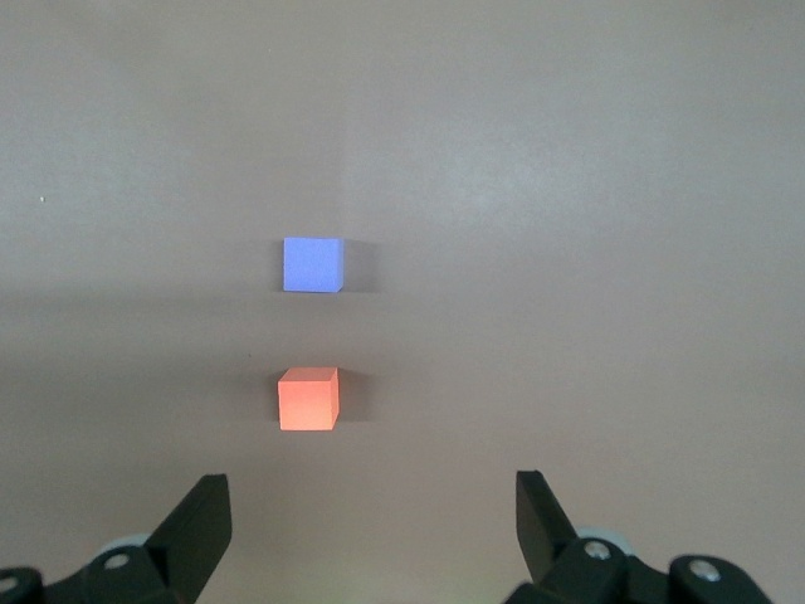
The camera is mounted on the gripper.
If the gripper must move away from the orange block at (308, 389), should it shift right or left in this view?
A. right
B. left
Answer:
A
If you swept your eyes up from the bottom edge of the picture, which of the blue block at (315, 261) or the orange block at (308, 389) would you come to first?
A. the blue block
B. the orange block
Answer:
B
